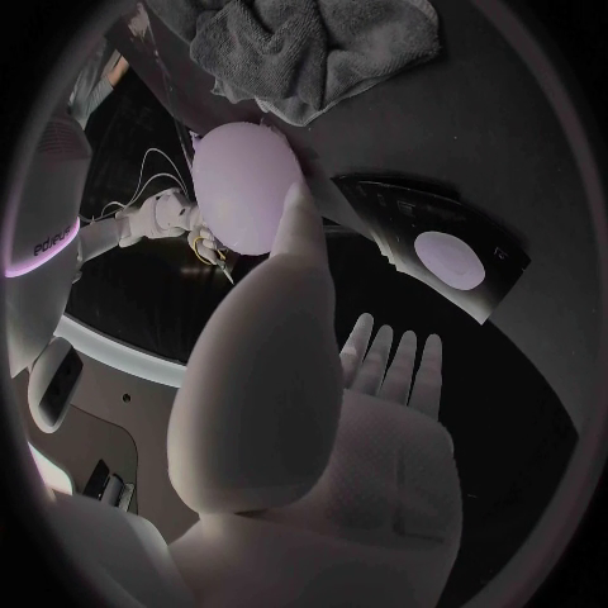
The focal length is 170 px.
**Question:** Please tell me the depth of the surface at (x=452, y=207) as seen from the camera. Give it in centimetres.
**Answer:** 9.5

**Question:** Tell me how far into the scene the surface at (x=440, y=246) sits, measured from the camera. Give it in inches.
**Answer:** 5.5

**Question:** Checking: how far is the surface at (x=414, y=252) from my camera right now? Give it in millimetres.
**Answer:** 193

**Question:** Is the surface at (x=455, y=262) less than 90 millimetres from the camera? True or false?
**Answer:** False

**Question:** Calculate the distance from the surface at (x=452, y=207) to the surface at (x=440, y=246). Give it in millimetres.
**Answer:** 53

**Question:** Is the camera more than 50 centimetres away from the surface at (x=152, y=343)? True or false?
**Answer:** True

